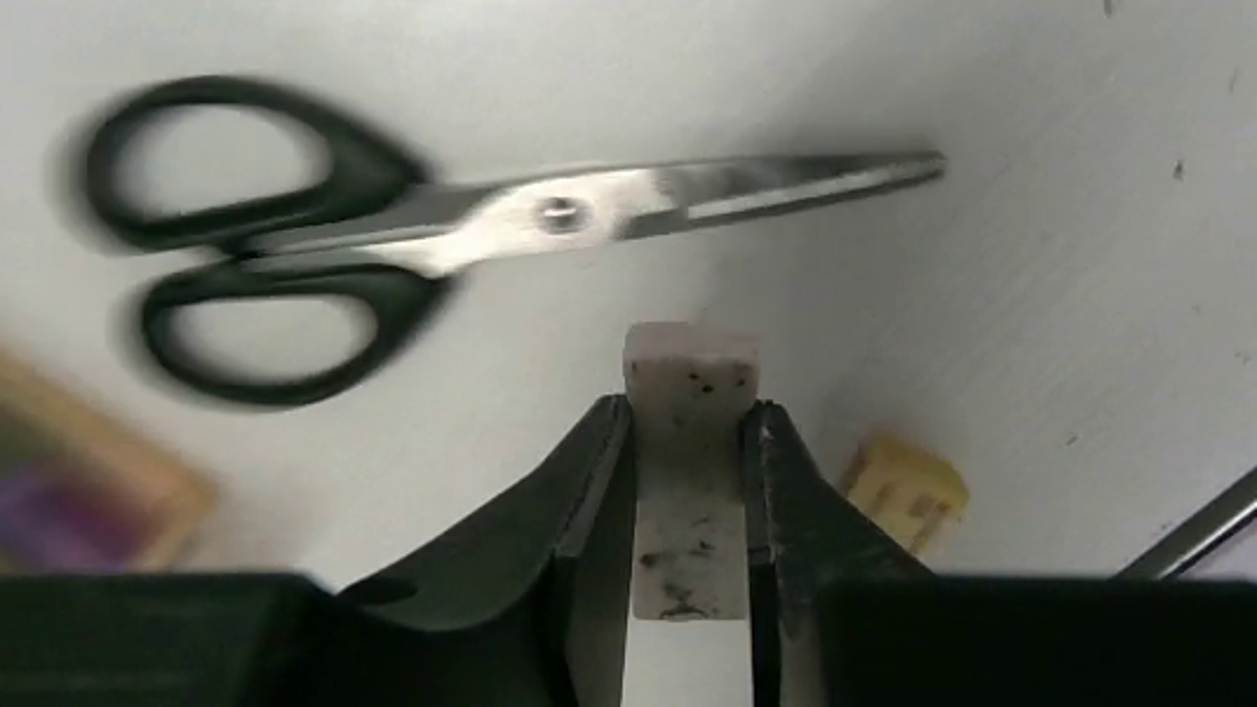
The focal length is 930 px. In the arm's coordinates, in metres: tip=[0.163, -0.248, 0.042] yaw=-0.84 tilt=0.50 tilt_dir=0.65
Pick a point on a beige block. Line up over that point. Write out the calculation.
Beige block: at (905, 492)
Spot straight below the gripper: (692, 327)
Offset right in the image ≈ 0.043 m
Offset up in the image ≈ -0.032 m
Image right, in the arm's axes = (cos(yaw), sin(yaw)) = (cos(-0.84), sin(-0.84)) = (0.667, -0.745)
Image up, in the arm's axes = (-sin(yaw), cos(yaw)) = (0.745, 0.667)
Move = offset right × image right + offset up × image up = 0.043 × (0.667, -0.745) + (-0.032) × (0.745, 0.667) = (0.005, -0.053) m
Target = tip + move = (0.163, -0.248) + (0.005, -0.053) = (0.168, -0.301) m
Length of the move = √(0.005² + (-0.053)²) = 0.053 m
Lined up already (within 0.02 m)? 0.053 ≥ 0.02, so no
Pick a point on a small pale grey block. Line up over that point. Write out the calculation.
Small pale grey block: at (691, 376)
Spot straight below the gripper: (692, 327)
Offset right in the image ≈ -0.001 m
Offset up in the image ≈ 0.011 m, after correcting for the viewing angle (in raw pixels, the point is below the landing spot)
Image right, in the arm's axes = (cos(yaw), sin(yaw)) = (cos(-0.84), sin(-0.84)) = (0.667, -0.745)
Image up, in the arm's axes = (-sin(yaw), cos(yaw)) = (0.745, 0.667)
Move = offset right × image right + offset up × image up = -0.001 × (0.667, -0.745) + 0.011 × (0.745, 0.667) = (0.008, 0.008) m
Target = tip + move = (0.163, -0.248) + (0.008, 0.008) = (0.171, -0.240) m
Length of the move = √(0.008² + 0.008²) = 0.011 m
Lined up already (within 0.02 m)? 0.011 < 0.02, so yes
